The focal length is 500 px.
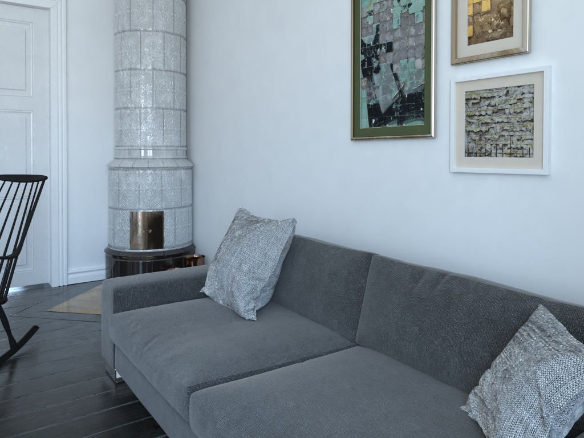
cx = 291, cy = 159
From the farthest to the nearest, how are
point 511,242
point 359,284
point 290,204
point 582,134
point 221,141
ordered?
point 221,141, point 290,204, point 359,284, point 511,242, point 582,134

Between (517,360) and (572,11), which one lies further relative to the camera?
(572,11)

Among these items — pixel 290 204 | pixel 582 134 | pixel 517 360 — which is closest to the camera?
pixel 517 360

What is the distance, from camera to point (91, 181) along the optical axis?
4.44 meters

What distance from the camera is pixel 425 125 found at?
2316mm

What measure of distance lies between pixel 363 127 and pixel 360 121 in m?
0.04

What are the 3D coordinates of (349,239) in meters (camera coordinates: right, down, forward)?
(0.32, 0.44, 2.77)

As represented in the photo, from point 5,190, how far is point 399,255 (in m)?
3.31

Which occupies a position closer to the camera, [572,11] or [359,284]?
[572,11]

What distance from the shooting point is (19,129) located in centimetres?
416

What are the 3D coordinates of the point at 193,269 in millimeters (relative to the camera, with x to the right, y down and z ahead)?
(-552, 619, 2819)

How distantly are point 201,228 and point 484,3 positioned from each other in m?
3.02

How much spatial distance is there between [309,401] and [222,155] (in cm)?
266

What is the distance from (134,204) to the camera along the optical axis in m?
4.06

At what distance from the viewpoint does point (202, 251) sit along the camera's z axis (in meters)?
4.32

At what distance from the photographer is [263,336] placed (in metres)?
2.07

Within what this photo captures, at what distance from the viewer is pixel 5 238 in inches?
162

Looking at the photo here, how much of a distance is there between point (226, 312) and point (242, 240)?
0.35 meters

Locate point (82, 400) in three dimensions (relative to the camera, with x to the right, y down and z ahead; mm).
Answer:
(-969, 1116, 2321)

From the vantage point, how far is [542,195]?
6.18 ft

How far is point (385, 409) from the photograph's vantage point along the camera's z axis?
4.89ft

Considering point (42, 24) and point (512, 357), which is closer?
point (512, 357)

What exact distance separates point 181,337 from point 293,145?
1455mm
